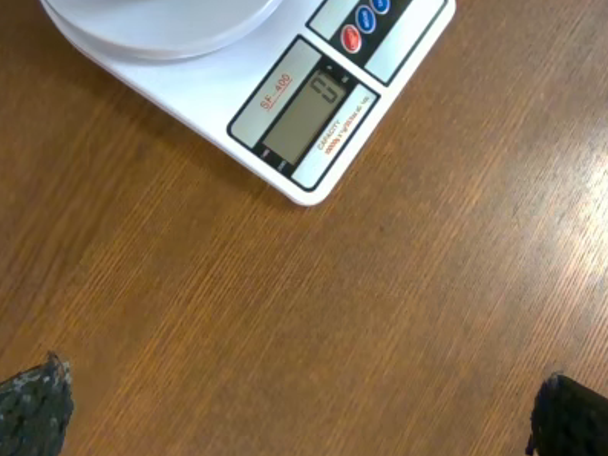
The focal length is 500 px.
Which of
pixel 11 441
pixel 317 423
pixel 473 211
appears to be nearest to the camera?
pixel 11 441

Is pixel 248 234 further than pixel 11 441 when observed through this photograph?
Yes

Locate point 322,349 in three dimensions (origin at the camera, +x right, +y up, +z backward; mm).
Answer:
(10, -64, -264)

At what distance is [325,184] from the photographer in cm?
26.2

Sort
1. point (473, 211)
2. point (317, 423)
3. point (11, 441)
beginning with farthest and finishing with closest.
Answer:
1. point (473, 211)
2. point (317, 423)
3. point (11, 441)

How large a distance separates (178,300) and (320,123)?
121 mm

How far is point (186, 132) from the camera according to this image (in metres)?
0.279

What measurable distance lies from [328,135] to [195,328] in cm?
12.4

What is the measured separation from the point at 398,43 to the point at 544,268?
0.150m

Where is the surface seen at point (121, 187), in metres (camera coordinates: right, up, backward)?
(-0.100, 0.022, -0.272)

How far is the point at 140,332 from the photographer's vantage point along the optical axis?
261 millimetres

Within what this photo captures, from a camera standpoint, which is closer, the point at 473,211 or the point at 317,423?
the point at 317,423

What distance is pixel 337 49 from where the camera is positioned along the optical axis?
0.269 metres

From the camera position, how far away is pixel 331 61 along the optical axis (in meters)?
0.268

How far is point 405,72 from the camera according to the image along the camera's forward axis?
27.4cm

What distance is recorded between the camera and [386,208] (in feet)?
0.909

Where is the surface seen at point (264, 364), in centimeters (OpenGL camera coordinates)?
(-2.1, -7.2, -26.2)

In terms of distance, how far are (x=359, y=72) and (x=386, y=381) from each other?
16.7 centimetres

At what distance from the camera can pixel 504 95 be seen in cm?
29.1

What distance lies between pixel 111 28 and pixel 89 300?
0.139m

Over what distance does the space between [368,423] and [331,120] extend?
161 millimetres

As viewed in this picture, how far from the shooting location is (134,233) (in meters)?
0.269

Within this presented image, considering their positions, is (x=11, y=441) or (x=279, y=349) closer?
(x=11, y=441)
